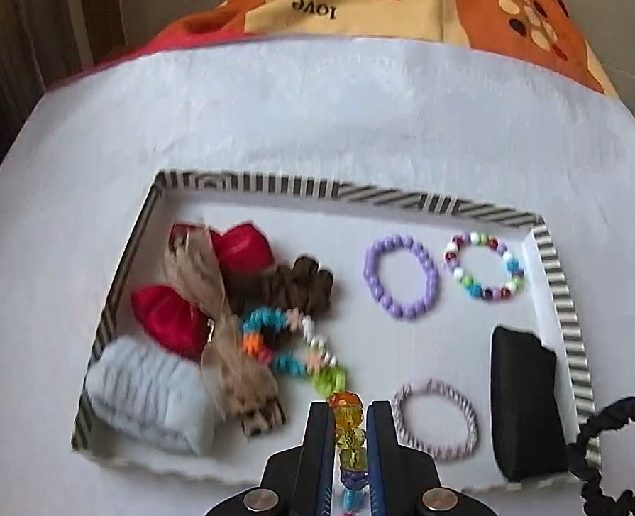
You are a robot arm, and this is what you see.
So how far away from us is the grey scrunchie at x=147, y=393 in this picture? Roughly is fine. 23 centimeters from the camera.
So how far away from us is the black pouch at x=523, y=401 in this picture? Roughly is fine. 25 centimeters from the camera.
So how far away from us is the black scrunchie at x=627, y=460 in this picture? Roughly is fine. 25 centimeters from the camera.
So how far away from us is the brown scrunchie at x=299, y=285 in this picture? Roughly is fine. 30 centimeters from the camera.
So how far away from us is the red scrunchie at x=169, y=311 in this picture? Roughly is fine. 28 centimeters from the camera.
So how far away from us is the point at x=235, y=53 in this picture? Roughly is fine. 43 centimeters from the camera.
